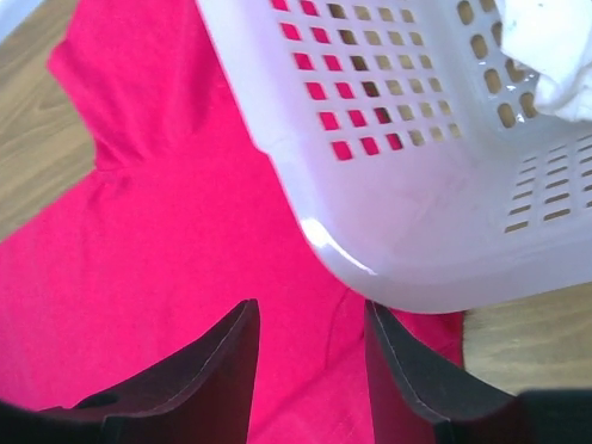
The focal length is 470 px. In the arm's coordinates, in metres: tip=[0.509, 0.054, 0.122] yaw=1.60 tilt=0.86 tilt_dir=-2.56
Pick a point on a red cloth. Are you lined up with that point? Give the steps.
Red cloth: pixel (178, 228)
Spot straight below the gripper: (422, 258)
Gap right in the image ≈ -0.170 m
Gap up in the image ≈ 0.007 m
Image right, in the arm's axes = (cos(yaw), sin(yaw)) = (cos(1.60), sin(1.60)) = (-0.029, 1.000)
Image up, in the arm's axes = (-sin(yaw), cos(yaw)) = (-1.000, -0.029)
Move = gap right · image right + gap up · image up = -0.170 · (-0.029, 1.000) + 0.007 · (-1.000, -0.029) = (-0.002, -0.170) m
New position = tip + move = (0.509, 0.054) + (-0.002, -0.170) = (0.507, -0.116) m
Length of the move = √((-0.002)² + (-0.170)²) = 0.170 m
Lined up (within 0.02 m)? 0.170 ≥ 0.02, so no
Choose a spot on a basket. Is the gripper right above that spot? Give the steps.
Basket: pixel (446, 198)
Spot straight below the gripper: (422, 258)
Gap right in the image ≈ 0.030 m
Gap up in the image ≈ 0.034 m
Image right, in the arm's axes = (cos(yaw), sin(yaw)) = (cos(1.60), sin(1.60)) = (-0.029, 1.000)
Image up, in the arm's axes = (-sin(yaw), cos(yaw)) = (-1.000, -0.029)
Move = gap right · image right + gap up · image up = 0.030 · (-0.029, 1.000) + 0.034 · (-1.000, -0.029) = (-0.035, 0.029) m
New position = tip + move = (0.509, 0.054) + (-0.035, 0.029) = (0.474, 0.083) m
Length of the move = √((-0.035)² + 0.029²) = 0.045 m
Lined up (within 0.02 m)? 0.045 ≥ 0.02, so no
